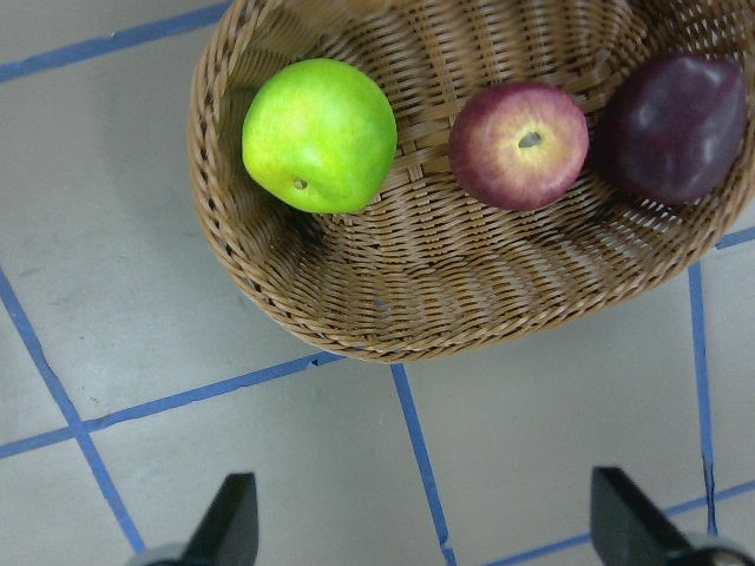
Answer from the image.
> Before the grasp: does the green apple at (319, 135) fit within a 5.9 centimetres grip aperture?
No.
